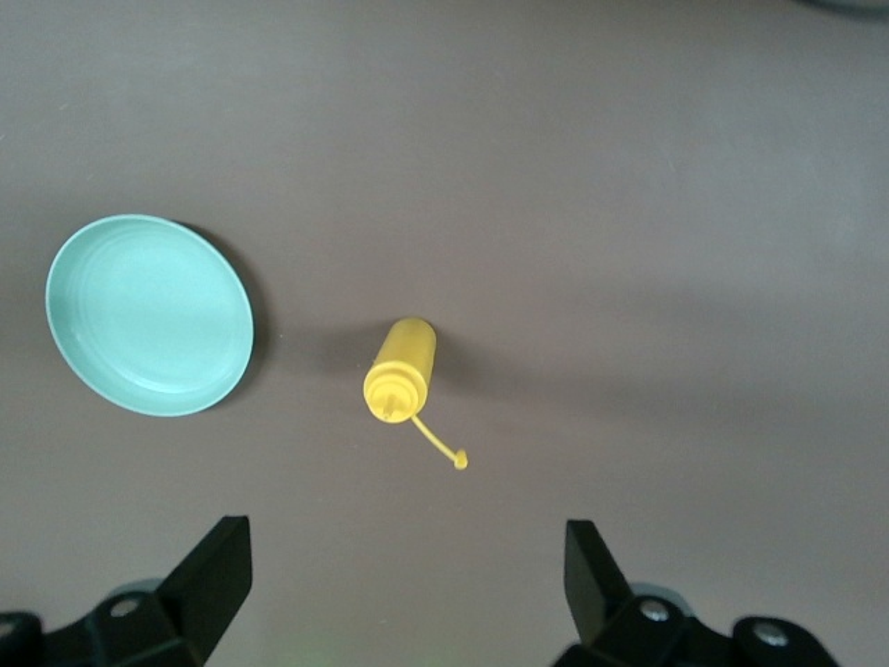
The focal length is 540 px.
I need the width of the mint-green plate. Roughly is fine. Tell me briefly.
Answer: The mint-green plate measures 20 centimetres across.
Guess how far the yellow squeeze bottle is from the lens. Roughly is fine. Answer in a sentence.
Answer: The photo places the yellow squeeze bottle at a depth of 39 centimetres.
Estimate the distance from the camera to the mint-green plate. Roughly is fine. Answer in a sentence.
Answer: The mint-green plate has a depth from the camera of 52 centimetres.
how far the yellow squeeze bottle located at (396,382) from the mint-green plate located at (149,318)
Roughly is fine. Answer in a sentence.
Answer: Taking depth into account, the yellow squeeze bottle located at (396,382) and the mint-green plate located at (149,318) are 29 centimetres apart.
